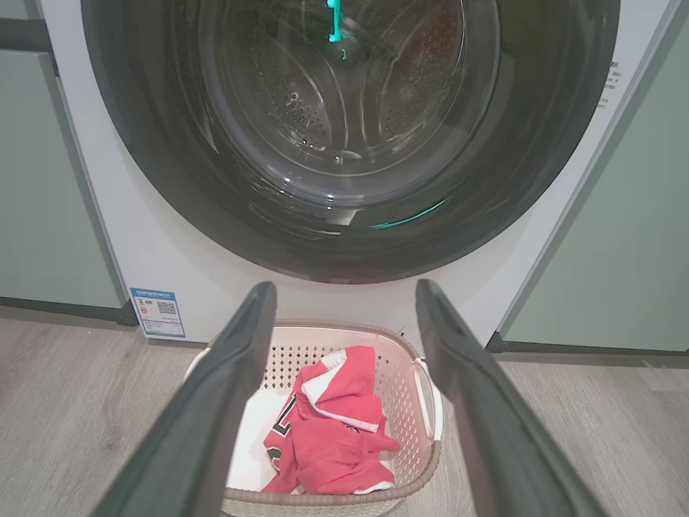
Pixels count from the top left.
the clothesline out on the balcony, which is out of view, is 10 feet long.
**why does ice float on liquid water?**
water expands as it freezes, so ice is less dense than liquid water.

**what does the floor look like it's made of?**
it looks like wood or wood-look planks in a greyish tone.

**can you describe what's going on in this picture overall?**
a front-loading washing machine with a big round door stands between pale green panels. on the floor in front of it is a light-coloured laundry basket holding some red and white clothing. two dark gripper fingers reach in from the bottom of the view.

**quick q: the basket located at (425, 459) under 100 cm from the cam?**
Yes

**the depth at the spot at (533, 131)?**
37.2 cm

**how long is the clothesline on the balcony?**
10 feet

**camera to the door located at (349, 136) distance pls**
45.4 cm

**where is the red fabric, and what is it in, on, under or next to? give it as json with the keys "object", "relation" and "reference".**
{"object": "red fabric", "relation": "in", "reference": "basket"}

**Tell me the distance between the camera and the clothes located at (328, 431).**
41.5 cm

